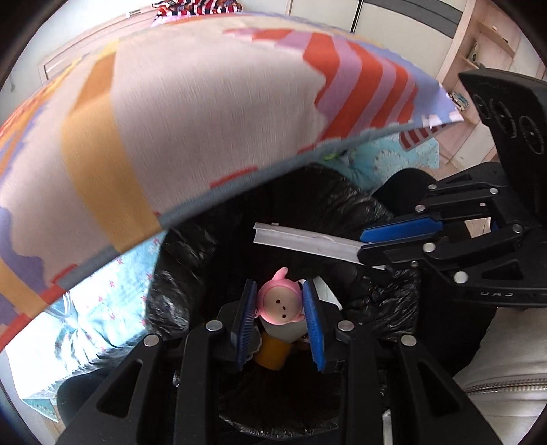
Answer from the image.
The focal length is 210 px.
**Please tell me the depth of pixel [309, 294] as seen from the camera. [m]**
About 0.100 meters.

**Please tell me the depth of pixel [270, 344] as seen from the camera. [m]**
About 0.200 meters.

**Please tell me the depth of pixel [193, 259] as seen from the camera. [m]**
About 0.120 meters.

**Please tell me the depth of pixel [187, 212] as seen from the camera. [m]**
About 0.081 meters.

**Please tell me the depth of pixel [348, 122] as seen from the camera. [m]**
About 0.108 meters.

